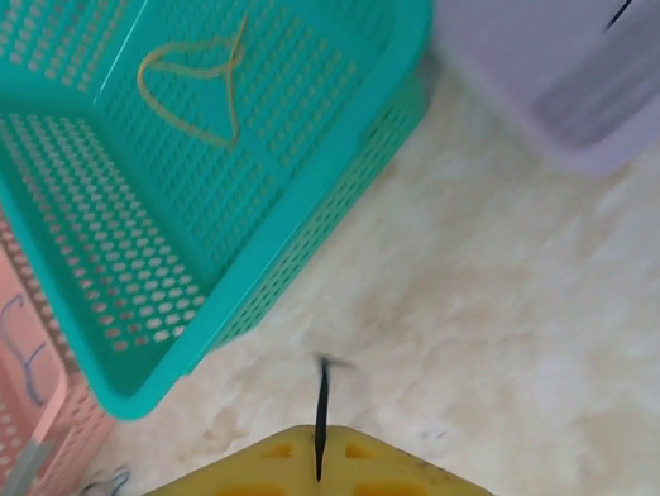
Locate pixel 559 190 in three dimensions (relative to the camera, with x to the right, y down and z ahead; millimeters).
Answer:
(113, -28, 247)

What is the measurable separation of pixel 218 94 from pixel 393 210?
0.172 metres

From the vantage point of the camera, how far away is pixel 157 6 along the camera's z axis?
419 mm

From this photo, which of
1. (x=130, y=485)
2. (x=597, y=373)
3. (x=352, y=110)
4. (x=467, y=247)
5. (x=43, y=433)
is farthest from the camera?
(x=130, y=485)

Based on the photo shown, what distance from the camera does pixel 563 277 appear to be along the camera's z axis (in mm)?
243

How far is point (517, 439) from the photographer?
24.9 cm

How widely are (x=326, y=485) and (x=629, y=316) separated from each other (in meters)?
0.210

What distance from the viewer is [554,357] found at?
24.3 cm

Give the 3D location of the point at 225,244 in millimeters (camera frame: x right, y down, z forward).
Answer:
(-76, -2, 360)

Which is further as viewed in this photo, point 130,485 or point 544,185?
point 130,485

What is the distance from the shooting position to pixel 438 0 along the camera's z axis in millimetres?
285

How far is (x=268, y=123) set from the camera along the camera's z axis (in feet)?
1.137

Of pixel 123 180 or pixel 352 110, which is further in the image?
pixel 123 180

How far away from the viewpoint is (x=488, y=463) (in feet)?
0.839

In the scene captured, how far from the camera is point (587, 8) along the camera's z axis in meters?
0.245

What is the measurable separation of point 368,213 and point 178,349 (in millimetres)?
137

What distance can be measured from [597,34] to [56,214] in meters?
0.343
